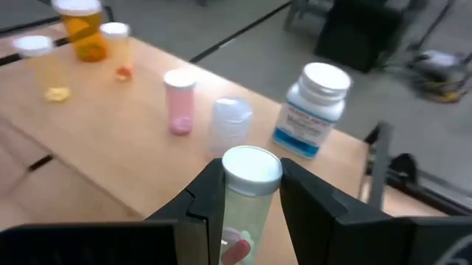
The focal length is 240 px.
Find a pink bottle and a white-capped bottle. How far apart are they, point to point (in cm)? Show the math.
Pink bottle: at (179, 81), depth ≈ 20.2 cm
White-capped bottle: at (312, 110), depth ≈ 20.3 cm
Offset in the image plane ≈ 11.4 cm
Depth offset = 20.3 - 20.2 = 0.1 cm
Straight-line distance = sqrt(offset in the image plane^2 + depth offset^2) = sqrt(11.4^2 + 0.1^2) = 11.4 cm
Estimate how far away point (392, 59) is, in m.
2.643
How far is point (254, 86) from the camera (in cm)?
198.8
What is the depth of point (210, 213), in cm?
6.6
